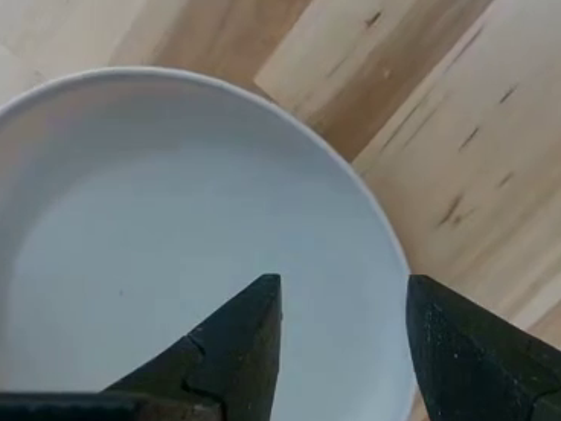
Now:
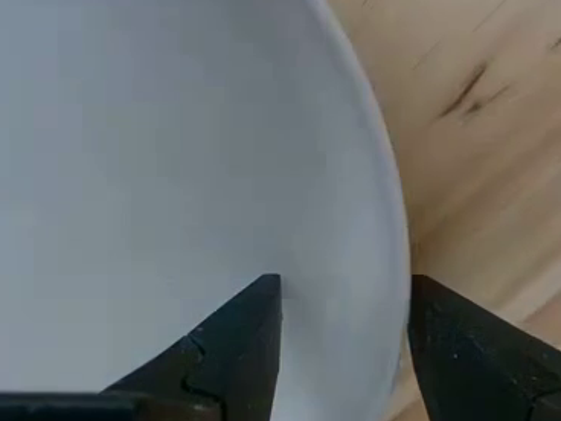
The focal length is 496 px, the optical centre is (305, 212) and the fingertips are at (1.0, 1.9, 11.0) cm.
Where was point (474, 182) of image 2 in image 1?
[459, 266]
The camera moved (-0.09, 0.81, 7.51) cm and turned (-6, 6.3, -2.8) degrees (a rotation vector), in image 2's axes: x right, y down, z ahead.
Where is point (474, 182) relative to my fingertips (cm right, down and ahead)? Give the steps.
Match in image 1: (459, 266)
Lens distortion: small
Without the rotation = (459, 266) rotated by (6, -6.3, 2.8) degrees = (399, 219)
Parallax in x = 399 - 474 = -75 px
Pixels from centre = 399 - 305 = 94 px
Depth = (focal length * move right - pixels from centre * move ahead) / parallax = (496 * (-0.09) - 94 * 7.51) / (-75) = (-44.64 - 705.94) / (-75) = -750.58 / (-75) = 10.0 cm
Right of the camera = (x - centre x) * depth / focal length = (474 - 305) * 10.0 / 496 = 3.4 cm
Down from the camera = (y - centre y) * depth / focal length = (182 - 212) * 10.0 / 496 = -0.6 cm
Offset = (right, down, depth) - fingertips = (3.4, -0.6, 10.0) - (1.0, 1.9, 11.0) = (2.4, -2.5, -1.0) cm
If I closed now, would that point be between the fingertips? no
